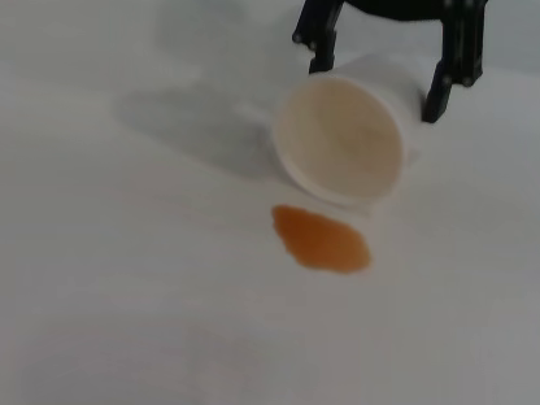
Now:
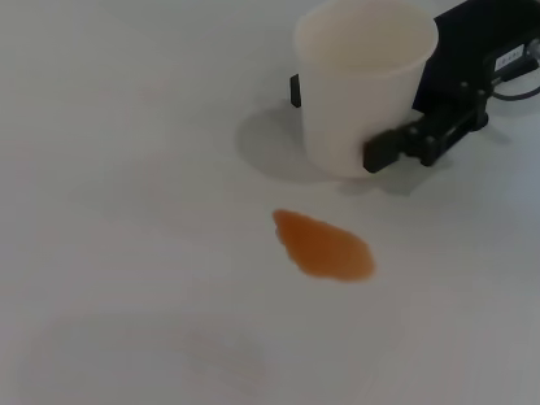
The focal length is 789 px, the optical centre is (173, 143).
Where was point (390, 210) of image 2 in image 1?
[385, 204]
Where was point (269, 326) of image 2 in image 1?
[267, 318]
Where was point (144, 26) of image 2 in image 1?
[141, 24]
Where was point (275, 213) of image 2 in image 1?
[274, 209]
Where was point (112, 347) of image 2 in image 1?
[114, 340]
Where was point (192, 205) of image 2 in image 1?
[191, 201]
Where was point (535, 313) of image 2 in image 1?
[528, 302]
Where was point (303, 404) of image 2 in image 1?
[301, 394]
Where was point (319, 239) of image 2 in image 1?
[316, 232]
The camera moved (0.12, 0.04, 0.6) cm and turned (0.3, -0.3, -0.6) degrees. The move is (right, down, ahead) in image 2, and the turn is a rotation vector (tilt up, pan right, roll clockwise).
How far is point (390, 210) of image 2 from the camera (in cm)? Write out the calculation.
In image 1: (385, 204)
Lens distortion: small
Without the rotation = (385, 204) rotated by (-0.3, 0.3, 0.6) degrees = (389, 210)
Disparity in x = 389 - 390 = -1 px, too small to triangulate
Estimated depth ≈ 42.2 cm
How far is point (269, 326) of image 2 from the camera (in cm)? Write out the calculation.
In image 1: (267, 318)
Lens distortion: small
Without the rotation = (267, 318) rotated by (-0.3, 0.3, 0.6) degrees = (269, 323)
Disparity in y = 323 - 326 = -3 px, too small to triangulate
Estimated depth ≈ 35.2 cm
